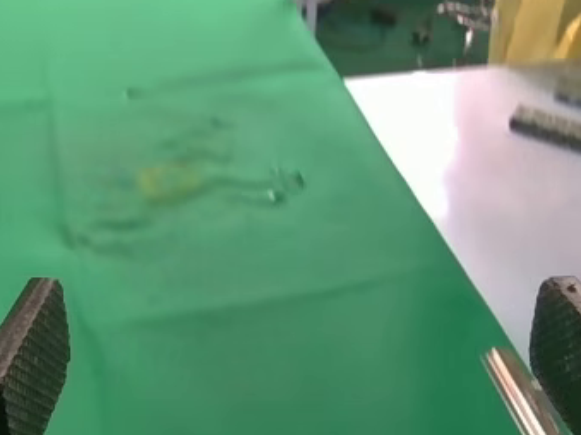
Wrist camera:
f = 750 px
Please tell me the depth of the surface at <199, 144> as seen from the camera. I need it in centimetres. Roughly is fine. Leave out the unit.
59
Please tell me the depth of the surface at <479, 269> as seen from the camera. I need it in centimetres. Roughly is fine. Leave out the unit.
64
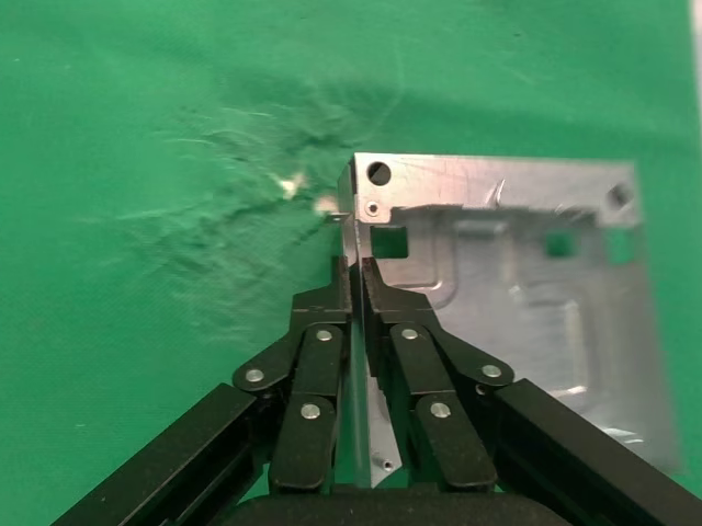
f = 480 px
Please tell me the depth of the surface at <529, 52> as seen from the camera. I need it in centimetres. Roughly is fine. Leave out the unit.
23
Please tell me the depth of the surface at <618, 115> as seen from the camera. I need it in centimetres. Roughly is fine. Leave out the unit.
24
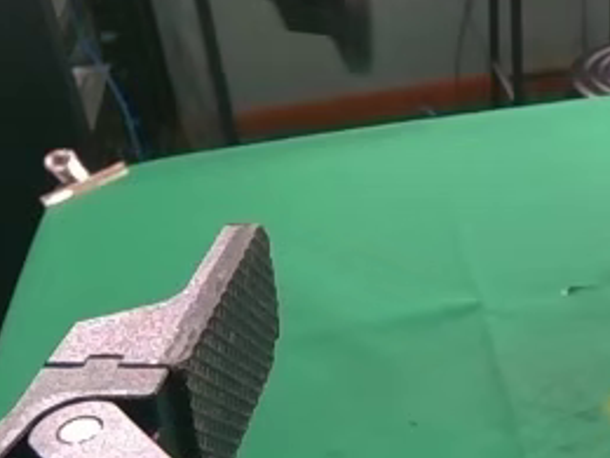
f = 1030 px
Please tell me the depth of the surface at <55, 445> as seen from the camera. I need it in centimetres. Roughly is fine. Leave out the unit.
11
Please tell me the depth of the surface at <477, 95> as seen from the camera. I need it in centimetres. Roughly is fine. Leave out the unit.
264
